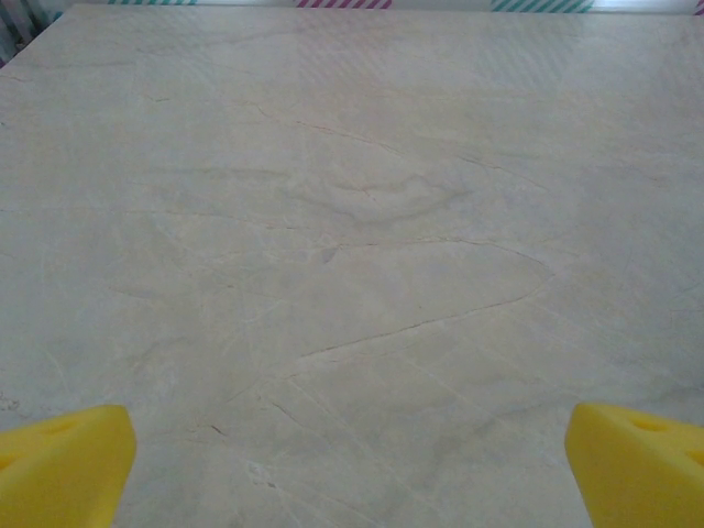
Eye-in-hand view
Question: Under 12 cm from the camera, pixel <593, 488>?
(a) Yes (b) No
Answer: a

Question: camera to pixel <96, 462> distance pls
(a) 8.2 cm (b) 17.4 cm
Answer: a

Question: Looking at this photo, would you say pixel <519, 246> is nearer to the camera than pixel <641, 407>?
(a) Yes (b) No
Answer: b

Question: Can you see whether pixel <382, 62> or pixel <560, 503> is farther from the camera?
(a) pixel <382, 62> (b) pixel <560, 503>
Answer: a

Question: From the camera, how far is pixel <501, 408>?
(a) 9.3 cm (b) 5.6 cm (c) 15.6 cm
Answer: c

